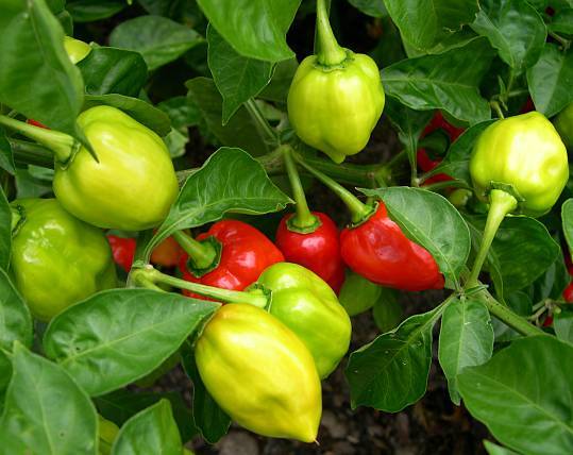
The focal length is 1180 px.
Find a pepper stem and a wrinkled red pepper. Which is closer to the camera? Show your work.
Pepper stem: pixel (200, 288), depth ≈ 35.6 cm
Wrinkled red pepper: pixel (388, 255), depth ≈ 41.5 cm
Comparison: 35.6 < 41.5
Answer: pepper stem
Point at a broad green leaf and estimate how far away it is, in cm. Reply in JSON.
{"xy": [122, 334], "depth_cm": 33.3}
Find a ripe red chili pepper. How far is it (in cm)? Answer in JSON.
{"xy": [235, 256], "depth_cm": 41.2}
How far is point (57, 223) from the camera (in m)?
0.379
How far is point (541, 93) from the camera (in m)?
0.421
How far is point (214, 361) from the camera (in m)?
0.345
